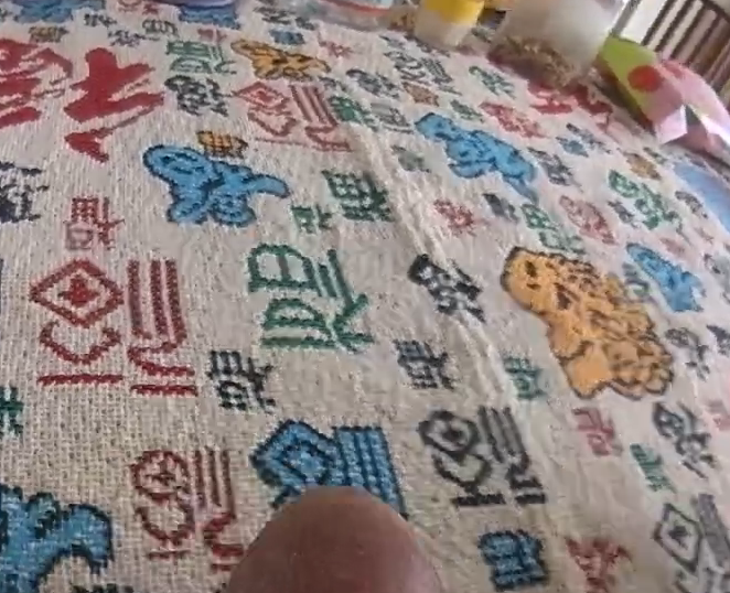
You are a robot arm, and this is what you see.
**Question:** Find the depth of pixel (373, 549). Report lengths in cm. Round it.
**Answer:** 10 cm

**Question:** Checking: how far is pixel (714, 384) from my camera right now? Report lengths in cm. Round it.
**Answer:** 31 cm

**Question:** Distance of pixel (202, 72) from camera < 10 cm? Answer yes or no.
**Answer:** no

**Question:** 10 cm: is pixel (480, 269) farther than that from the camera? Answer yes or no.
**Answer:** yes

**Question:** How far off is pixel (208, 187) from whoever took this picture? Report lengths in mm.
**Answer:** 275 mm

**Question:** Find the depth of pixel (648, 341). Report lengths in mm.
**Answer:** 309 mm

